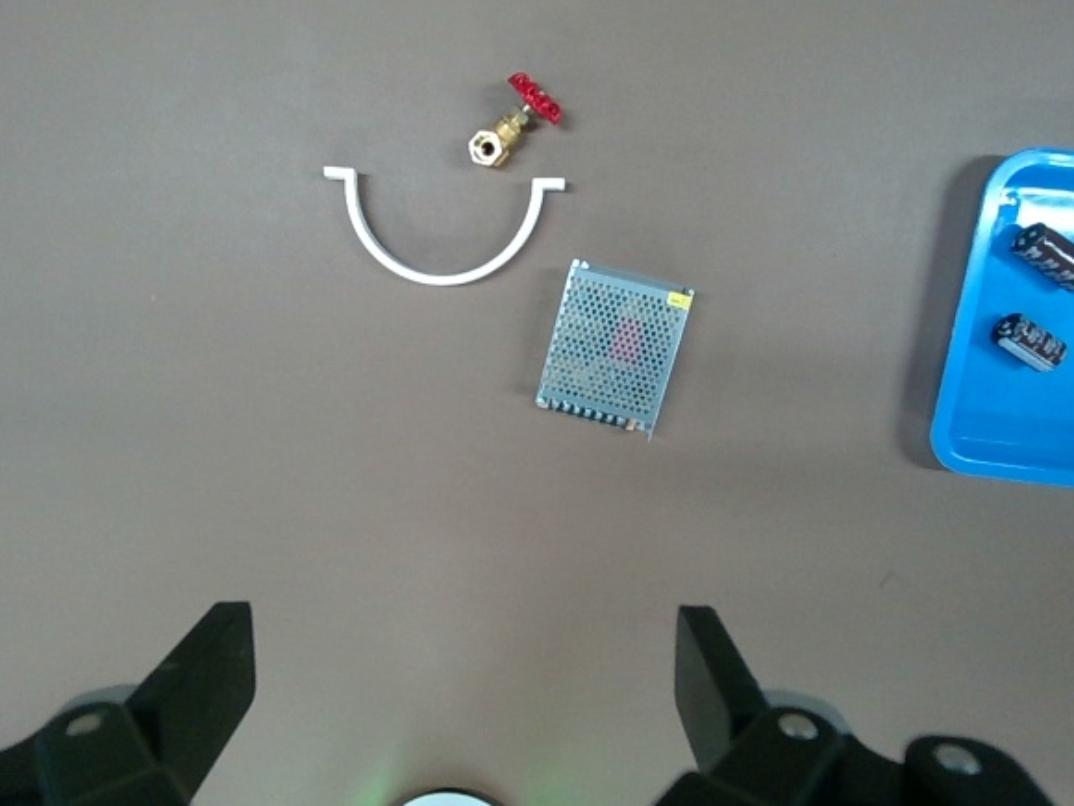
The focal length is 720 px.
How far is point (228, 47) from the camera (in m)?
0.595
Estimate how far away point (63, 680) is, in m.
0.709
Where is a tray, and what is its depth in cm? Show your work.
Pixel: (1023, 458)
Edge pixels: (1012, 156), (1012, 478)
Apparent span = 478 - 156 = 322 px
True span ≈ 26.1 cm
Distance from the camera = focal length * true span / apparent span = 720 * 26.1 / 322 = 58.4 cm
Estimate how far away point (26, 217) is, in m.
0.629
